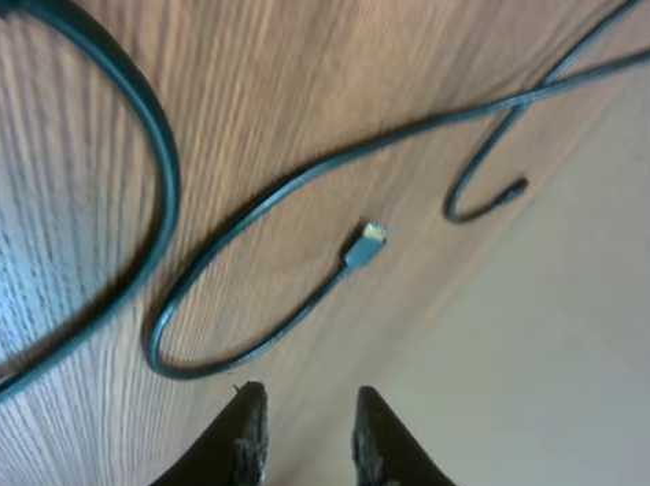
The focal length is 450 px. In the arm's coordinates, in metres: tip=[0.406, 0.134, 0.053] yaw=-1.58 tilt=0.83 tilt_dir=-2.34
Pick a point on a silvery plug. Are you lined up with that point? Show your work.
Silvery plug: at (365, 247)
Where the gripper would land if lowered vertically: (166, 210)
Gap right in the image ≈ 0.079 m
Gap up in the image ≈ -0.084 m
Image right, in the arm's axes = (cos(yaw), sin(yaw)) = (cos(-1.58), sin(-1.58)) = (-0.009, -1.000)
Image up, in the arm's axes = (-sin(yaw), cos(yaw)) = (1.000, -0.009)
Move = gap right · image right + gap up · image up = 0.079 · (-0.009, -1.000) + (-0.084) · (1.000, -0.009) = (-0.085, -0.078) m
New position = tip + move = (0.406, 0.134) + (-0.085, -0.078) = (0.321, 0.056) m
Distance to move = √((-0.085)² + (-0.078)²) = 0.115 m
Lined up (within 0.02 m)? 0.115 ≥ 0.02, so no
